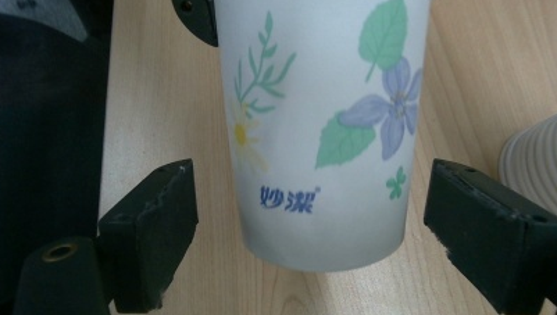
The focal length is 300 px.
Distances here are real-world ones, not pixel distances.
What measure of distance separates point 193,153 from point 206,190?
0.080 ft

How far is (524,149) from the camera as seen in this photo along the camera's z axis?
6.67 inches

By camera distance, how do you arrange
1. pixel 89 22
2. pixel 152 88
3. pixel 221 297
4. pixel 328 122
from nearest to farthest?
pixel 328 122
pixel 221 297
pixel 152 88
pixel 89 22

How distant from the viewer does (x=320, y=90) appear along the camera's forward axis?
0.063 m

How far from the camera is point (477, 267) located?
0.233 ft

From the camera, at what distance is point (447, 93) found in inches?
7.92

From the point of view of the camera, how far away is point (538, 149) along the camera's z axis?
0.160 metres

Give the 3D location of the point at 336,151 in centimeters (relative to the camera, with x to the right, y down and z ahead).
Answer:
(1.3, -0.1, 6.7)

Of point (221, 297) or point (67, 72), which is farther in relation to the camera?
point (67, 72)

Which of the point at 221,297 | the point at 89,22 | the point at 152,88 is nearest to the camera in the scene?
the point at 221,297

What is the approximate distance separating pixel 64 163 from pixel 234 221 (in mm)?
129

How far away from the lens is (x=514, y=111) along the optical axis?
199 mm

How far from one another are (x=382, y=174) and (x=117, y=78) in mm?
186

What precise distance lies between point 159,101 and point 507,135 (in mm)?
225

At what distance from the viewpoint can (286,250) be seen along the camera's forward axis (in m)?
0.078

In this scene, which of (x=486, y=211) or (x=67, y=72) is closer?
(x=486, y=211)

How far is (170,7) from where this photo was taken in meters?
0.214

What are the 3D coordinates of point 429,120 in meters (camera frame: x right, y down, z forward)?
(0.098, -0.024, 0.194)

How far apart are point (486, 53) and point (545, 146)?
9.1cm

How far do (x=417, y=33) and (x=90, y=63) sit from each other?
266mm

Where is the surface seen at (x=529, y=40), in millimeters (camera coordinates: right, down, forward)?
(187, -87, 220)

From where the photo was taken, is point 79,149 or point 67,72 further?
point 67,72

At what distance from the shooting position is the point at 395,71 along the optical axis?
6.4 cm
